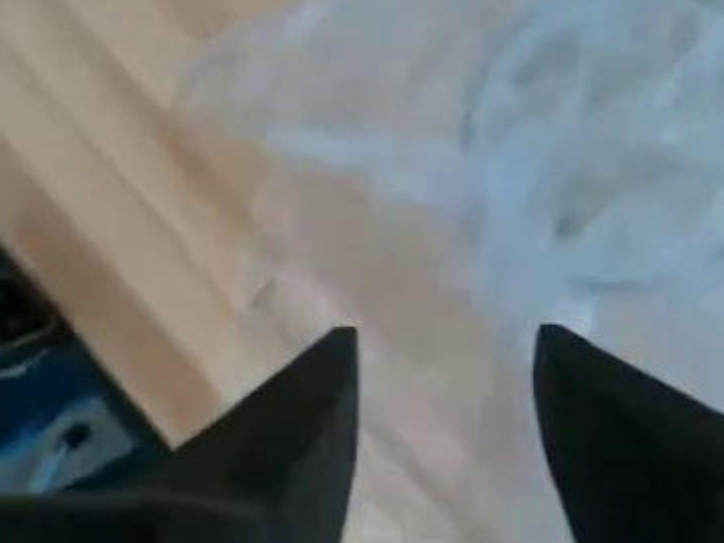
Please tell me the depth of the point at x=368, y=361 as seen from the camera.

~13.1 inches

Say how far the point at x=368, y=361 is from the point at x=582, y=159.

~5.7 inches

Determine whether the point at x=295, y=493 or the point at x=370, y=309 is closer to the camera.

the point at x=295, y=493

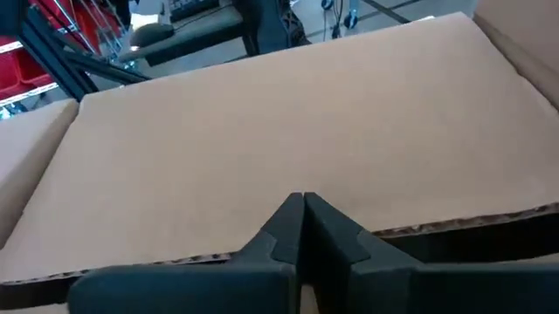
Please tell me the depth of the point at x=289, y=235 as seen from the camera.

~2.7 inches

Say how far the point at x=78, y=73 is from the point at x=289, y=235.

~19.6 inches

Determine whether the point at x=23, y=68 or the point at x=78, y=73 is closer to the camera.

the point at x=78, y=73

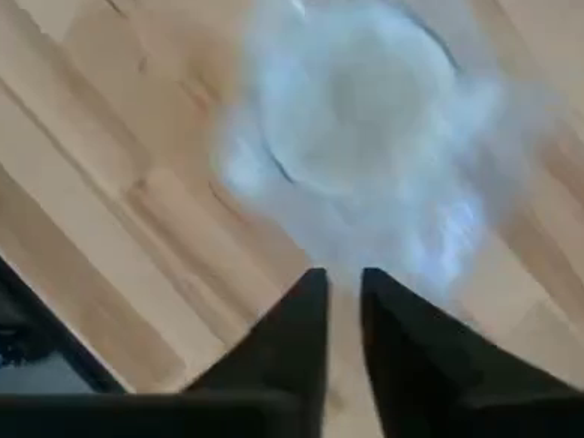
Please tell me the depth of the point at x=120, y=245 as seen from the camera.

~13.4 inches

Say how far the point at x=257, y=144 is from the point at x=120, y=245.

~4.7 inches

Determine whether the point at x=497, y=123 or the point at x=42, y=263 is closer to the camera.

the point at x=497, y=123

